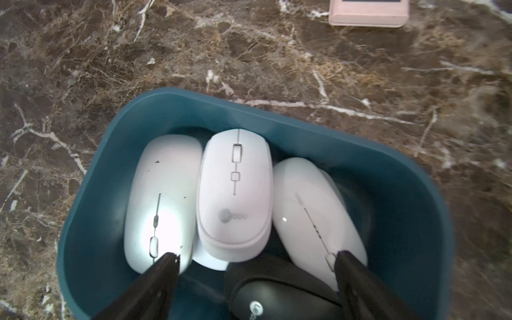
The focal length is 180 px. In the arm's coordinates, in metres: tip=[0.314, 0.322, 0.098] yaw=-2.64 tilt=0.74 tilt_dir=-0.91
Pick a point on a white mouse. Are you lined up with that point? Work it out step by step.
White mouse: pixel (313, 224)
Spot straight below the gripper: (262, 248)
Gap right in the image ≈ 0.040 m
Gap up in the image ≈ 0.015 m
Image right, in the arm's axes = (cos(yaw), sin(yaw)) = (cos(-2.64), sin(-2.64)) = (-0.877, -0.481)
Image up, in the arm's axes = (-sin(yaw), cos(yaw)) = (0.481, -0.877)
Move = gap right × image right + gap up × image up = 0.040 × (-0.877, -0.481) + 0.015 × (0.481, -0.877) = (-0.028, -0.032) m
Target = tip + move = (0.314, 0.322) + (-0.028, -0.032) = (0.286, 0.290) m
Length of the move = √((-0.028)² + (-0.032)²) = 0.043 m
Lined up (within 0.02 m)? 0.043 ≥ 0.02, so no
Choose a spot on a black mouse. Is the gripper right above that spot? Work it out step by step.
Black mouse: pixel (271, 290)
Spot straight below the gripper: (262, 248)
Gap right in the image ≈ 0.007 m
Gap up in the image ≈ -0.025 m
Image right, in the arm's axes = (cos(yaw), sin(yaw)) = (cos(-2.64), sin(-2.64)) = (-0.877, -0.481)
Image up, in the arm's axes = (-sin(yaw), cos(yaw)) = (0.481, -0.877)
Move = gap right × image right + gap up × image up = 0.007 × (-0.877, -0.481) + (-0.025) × (0.481, -0.877) = (-0.018, 0.019) m
Target = tip + move = (0.314, 0.322) + (-0.018, 0.019) = (0.296, 0.341) m
Length of the move = √((-0.018)² + 0.019²) = 0.026 m
Lined up (within 0.02 m)? 0.026 ≥ 0.02, so no
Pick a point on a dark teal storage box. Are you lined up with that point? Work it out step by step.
Dark teal storage box: pixel (409, 239)
Spot straight below the gripper: (262, 248)
Gap right in the image ≈ 0.105 m
Gap up in the image ≈ 0.007 m
Image right, in the arm's axes = (cos(yaw), sin(yaw)) = (cos(-2.64), sin(-2.64)) = (-0.877, -0.481)
Image up, in the arm's axes = (-sin(yaw), cos(yaw)) = (0.481, -0.877)
Move = gap right × image right + gap up × image up = 0.105 × (-0.877, -0.481) + 0.007 × (0.481, -0.877) = (-0.089, -0.057) m
Target = tip + move = (0.314, 0.322) + (-0.089, -0.057) = (0.225, 0.265) m
Length of the move = √((-0.089)² + (-0.057)²) = 0.106 m
Lined up (within 0.02 m)? 0.106 ≥ 0.02, so no
